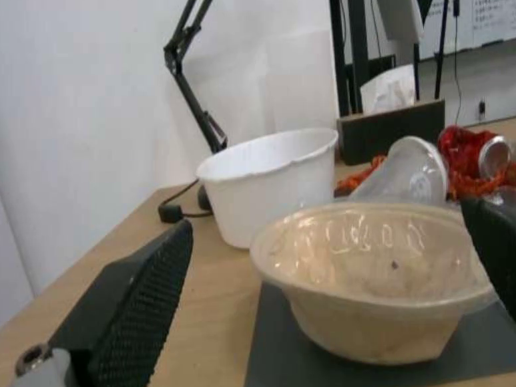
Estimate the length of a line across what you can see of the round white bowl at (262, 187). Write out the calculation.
Real size ≈ 18.3 cm
Opposite edges: (212, 208), (334, 157)
Apparent size = √((334 - 212)² + (208 - 157)²) = 132 px
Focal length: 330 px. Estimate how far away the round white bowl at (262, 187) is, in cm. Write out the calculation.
Depth = focal length × real size / apparent size = 330 × 18.3 / 132 = 45.8 cm
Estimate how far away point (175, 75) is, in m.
0.717
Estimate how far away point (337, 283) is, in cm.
31.9
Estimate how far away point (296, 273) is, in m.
0.305
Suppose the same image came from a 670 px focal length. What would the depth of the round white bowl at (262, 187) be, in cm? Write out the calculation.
Depth = focal length × real size / apparent size = 670 × 18.3 / 132 = 92.9 cm
